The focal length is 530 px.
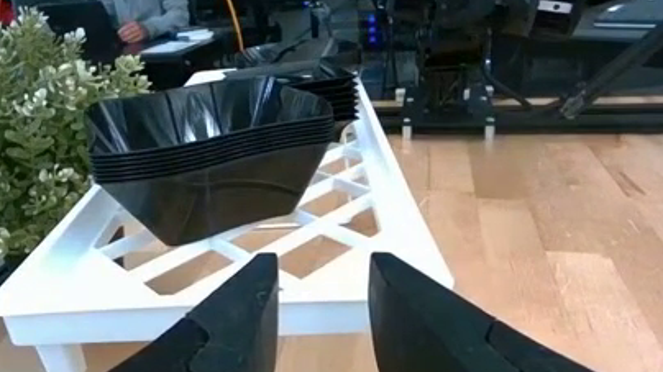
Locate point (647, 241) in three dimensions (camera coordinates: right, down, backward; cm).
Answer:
(26.1, 4.6, -46.9)

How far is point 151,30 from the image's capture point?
2404mm

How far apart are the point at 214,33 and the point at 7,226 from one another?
2257 millimetres

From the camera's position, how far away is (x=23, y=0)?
3180mm

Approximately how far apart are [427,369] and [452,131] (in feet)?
2.27

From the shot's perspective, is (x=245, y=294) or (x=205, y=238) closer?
(x=245, y=294)

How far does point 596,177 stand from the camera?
23.37 inches

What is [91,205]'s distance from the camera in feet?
0.69

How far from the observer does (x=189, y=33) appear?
2465 millimetres

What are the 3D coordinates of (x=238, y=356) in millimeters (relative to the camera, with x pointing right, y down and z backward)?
(-11, 21, -63)

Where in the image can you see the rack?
(238,244)

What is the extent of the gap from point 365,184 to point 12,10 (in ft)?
12.34

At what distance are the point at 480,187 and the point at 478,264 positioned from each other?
0.16 metres

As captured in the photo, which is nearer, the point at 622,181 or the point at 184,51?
the point at 622,181

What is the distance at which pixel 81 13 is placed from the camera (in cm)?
221.7

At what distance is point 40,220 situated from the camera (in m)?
0.28

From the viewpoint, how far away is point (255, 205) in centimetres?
19.6

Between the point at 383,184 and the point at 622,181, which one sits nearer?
the point at 383,184
